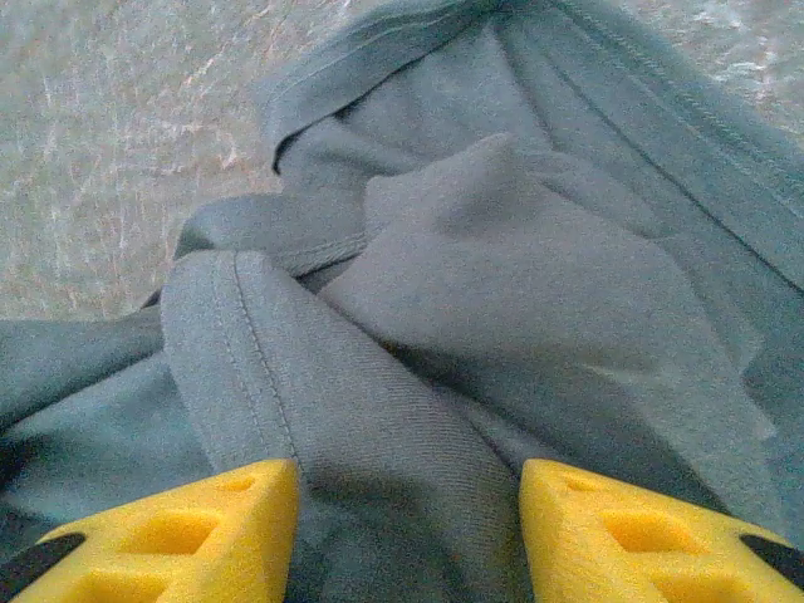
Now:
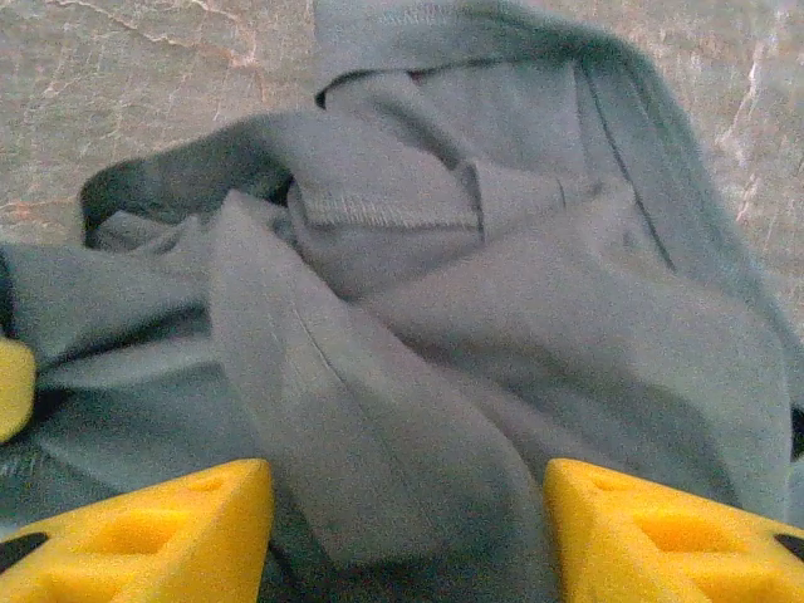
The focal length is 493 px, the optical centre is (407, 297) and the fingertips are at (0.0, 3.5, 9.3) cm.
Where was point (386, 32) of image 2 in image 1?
[296, 92]
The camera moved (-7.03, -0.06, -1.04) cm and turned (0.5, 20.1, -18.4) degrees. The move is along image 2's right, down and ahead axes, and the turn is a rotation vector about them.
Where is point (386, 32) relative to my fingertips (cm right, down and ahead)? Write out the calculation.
In image 1: (296, 92)
Lens distortion: small
With the camera's turn undone = (296, 92) rotated by (-0.5, -20.1, 18.4) degrees = (179, 14)
Disparity in x = 179 − 386 = -207 px
Pixels from centre = 179 − 407 = -228 px
Depth = (focal length × move right − pixels from centre × move ahead) / disparity = (493 × (-7.03) − (-228) × (-1.04)) / (-207) = (-3465.79 − 237.12) / (-207) = -3702.91 / (-207) = 17.9 cm
Right of the camera = (x − centre x) × depth / focal length = (386 − 407) × 17.9 / 493 = -0.8 cm
Down from the camera = (y − centre y) × depth / focal length = (32 − 297) × 17.9 / 493 = -9.6 cm
From the fingertips = (right, down, depth) − fingertips = (-0.8, -9.6, 17.9) − (0.0, 3.5, 9.3) = (-0.8, -13.1, 8.6) cm
Would the fingertips close on that exact spot? no
